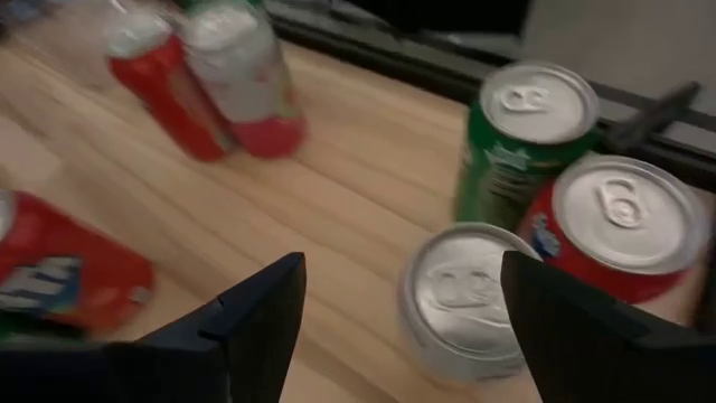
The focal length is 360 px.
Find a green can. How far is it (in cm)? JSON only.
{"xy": [518, 146], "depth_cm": 17.5}
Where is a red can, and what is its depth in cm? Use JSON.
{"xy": [613, 231], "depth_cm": 14.4}
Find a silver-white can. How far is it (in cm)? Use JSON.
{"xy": [464, 297], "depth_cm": 14.5}
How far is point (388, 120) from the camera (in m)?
0.340
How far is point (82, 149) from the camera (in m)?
0.371
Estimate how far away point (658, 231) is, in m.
0.143
